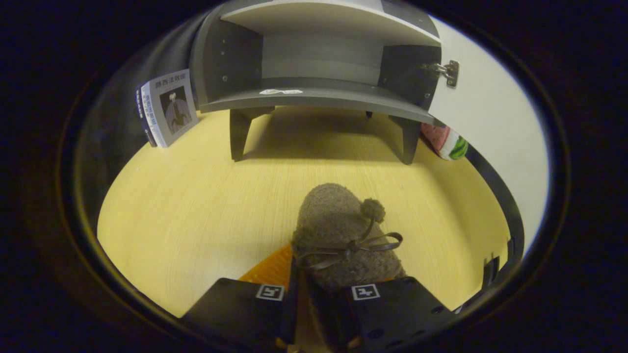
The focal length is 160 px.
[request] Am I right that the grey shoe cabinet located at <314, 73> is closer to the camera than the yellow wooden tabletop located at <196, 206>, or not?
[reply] No
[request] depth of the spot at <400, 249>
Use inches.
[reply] 6.4 in
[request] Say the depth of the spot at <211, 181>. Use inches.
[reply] 8.6 in
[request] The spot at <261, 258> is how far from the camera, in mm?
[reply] 148 mm
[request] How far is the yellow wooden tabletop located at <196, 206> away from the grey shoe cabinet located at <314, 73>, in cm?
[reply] 46.0 cm
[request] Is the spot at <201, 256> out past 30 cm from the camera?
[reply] No
